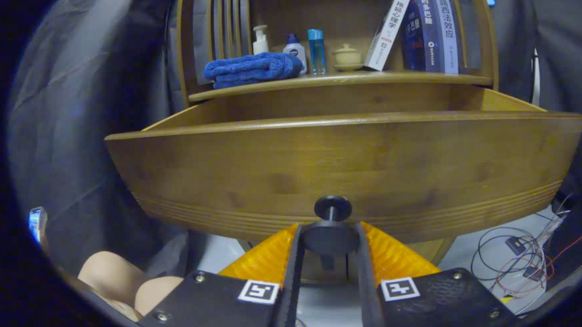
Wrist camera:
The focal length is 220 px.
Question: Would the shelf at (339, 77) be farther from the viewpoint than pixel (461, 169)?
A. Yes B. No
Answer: A.

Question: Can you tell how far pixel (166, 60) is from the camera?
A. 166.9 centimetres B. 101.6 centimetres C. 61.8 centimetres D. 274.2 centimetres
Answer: C.

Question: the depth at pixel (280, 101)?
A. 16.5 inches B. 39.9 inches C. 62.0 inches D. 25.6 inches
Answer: A.

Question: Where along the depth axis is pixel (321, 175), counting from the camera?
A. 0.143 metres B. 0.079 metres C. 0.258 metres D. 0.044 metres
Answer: A.

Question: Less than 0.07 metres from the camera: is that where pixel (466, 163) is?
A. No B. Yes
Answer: A.

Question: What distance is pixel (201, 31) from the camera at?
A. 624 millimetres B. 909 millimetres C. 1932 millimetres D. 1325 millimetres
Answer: A.

